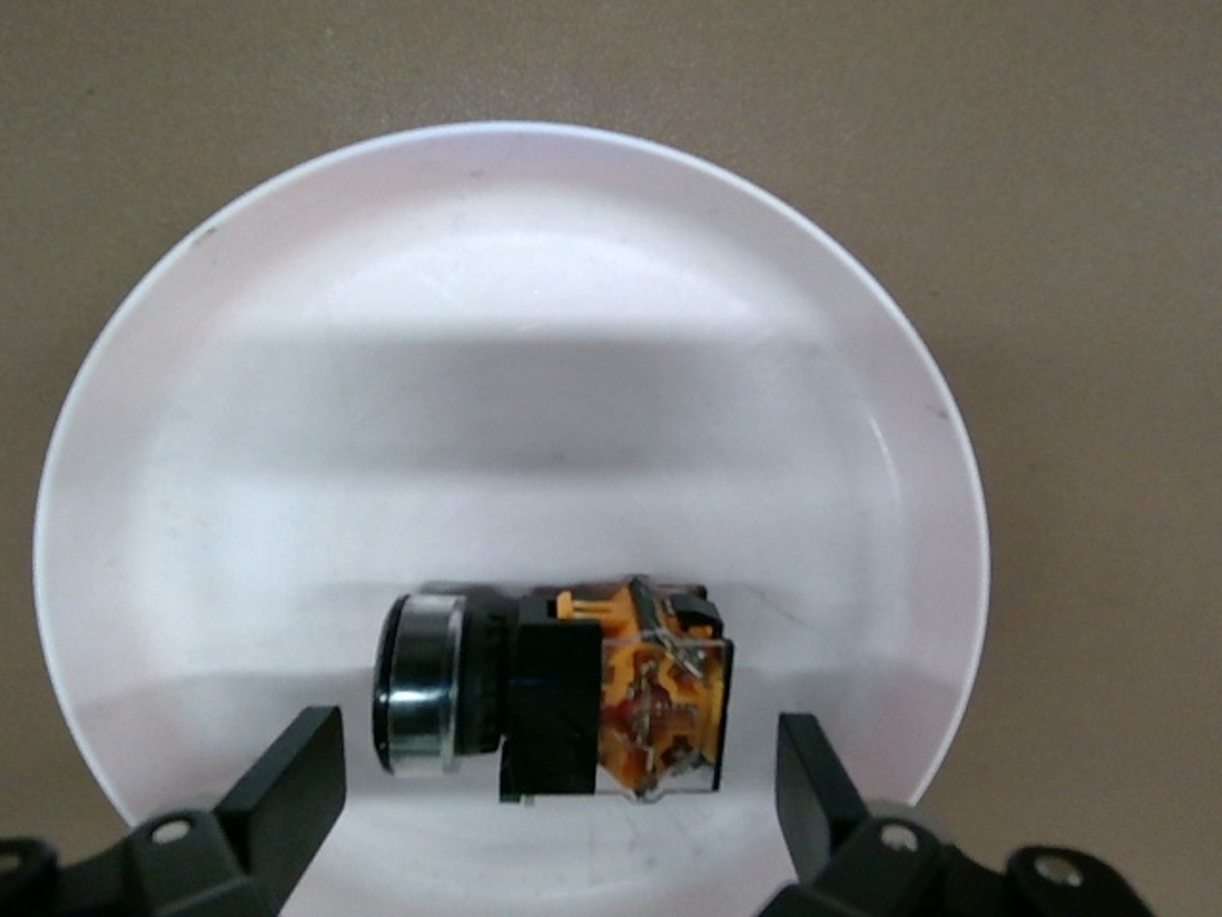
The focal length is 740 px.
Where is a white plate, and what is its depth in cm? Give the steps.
Pixel: (468, 352)
Edges: (39, 520), (984, 520)
Apparent size = 984 - 39 = 945 px
True size ≈ 17.8 cm
Depth = focal length * true size / apparent size = 740 * 17.8 / 945 = 13.9 cm
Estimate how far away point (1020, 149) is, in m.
0.146
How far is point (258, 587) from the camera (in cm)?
15.8
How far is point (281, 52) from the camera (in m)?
0.138
